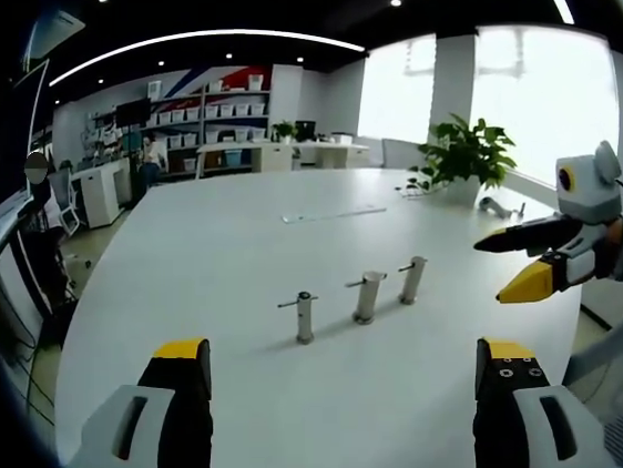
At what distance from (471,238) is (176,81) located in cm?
612.3

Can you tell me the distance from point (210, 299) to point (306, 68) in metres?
6.132

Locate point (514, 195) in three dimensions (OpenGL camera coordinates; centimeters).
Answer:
(146.1, 29.5, -121.6)

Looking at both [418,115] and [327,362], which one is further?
[418,115]

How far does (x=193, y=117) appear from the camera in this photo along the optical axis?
407.6 cm

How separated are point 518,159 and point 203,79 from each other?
19.751ft

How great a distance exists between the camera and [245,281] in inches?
12.94

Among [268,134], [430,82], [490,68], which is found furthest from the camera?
[268,134]

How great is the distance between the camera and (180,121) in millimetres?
3997

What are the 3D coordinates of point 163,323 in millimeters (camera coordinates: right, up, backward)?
(-188, -108, -236)

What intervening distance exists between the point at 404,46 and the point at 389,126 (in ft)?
5.125

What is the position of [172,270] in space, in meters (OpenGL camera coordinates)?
(-0.233, -0.057, -0.339)

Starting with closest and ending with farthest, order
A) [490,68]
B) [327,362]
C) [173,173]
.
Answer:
[327,362] → [490,68] → [173,173]

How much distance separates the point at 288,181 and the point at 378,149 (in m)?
3.422

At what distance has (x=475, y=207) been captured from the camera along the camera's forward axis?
0.760 metres

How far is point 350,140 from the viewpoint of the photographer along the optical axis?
383.6 cm

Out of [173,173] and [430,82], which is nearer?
[430,82]

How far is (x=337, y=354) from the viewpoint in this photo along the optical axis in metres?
0.220

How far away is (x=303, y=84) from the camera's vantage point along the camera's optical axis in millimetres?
4928

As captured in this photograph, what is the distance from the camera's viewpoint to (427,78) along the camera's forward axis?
2575mm

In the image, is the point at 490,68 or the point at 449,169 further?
the point at 490,68

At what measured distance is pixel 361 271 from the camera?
14.29 inches

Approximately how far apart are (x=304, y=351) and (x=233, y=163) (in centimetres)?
480.6
